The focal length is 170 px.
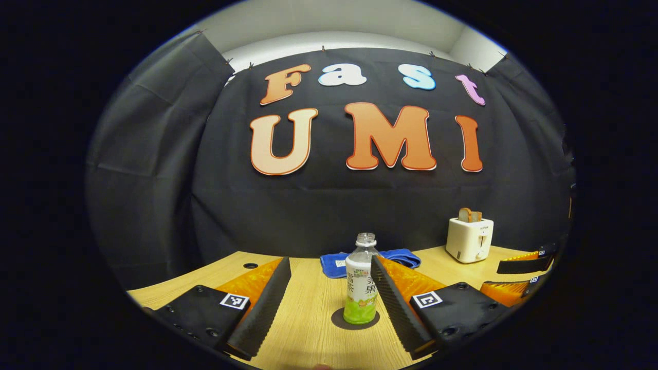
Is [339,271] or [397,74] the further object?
[397,74]

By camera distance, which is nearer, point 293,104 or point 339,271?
point 339,271

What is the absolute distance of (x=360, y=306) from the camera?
195mm

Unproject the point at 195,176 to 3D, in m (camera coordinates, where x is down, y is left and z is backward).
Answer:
(-0.062, 0.641, -0.597)

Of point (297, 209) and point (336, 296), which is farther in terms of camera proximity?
point (297, 209)

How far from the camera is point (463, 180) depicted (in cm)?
51.4

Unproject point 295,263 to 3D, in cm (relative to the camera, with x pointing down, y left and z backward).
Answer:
(30.7, 11.7, -52.4)

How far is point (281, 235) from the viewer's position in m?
0.571

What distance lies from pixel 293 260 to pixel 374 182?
43.5 centimetres

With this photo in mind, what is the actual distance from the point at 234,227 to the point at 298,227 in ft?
0.944

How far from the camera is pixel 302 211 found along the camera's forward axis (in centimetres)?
56.2

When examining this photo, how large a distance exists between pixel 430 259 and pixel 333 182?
48.2cm

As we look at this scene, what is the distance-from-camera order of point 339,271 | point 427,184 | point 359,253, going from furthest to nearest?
point 427,184, point 339,271, point 359,253

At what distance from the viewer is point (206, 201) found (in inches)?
23.06

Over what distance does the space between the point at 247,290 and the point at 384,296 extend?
0.098 meters

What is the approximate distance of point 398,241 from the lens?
0.553 meters

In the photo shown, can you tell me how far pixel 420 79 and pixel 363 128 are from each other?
1.660 ft

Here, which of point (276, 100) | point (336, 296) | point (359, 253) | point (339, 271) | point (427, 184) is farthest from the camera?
point (276, 100)

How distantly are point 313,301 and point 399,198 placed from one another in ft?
1.490

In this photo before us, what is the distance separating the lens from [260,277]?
101mm

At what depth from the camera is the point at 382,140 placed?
1.756ft

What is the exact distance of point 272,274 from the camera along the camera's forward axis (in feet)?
0.352

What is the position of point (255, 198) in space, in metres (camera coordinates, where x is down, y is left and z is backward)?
(0.044, 0.275, -0.578)
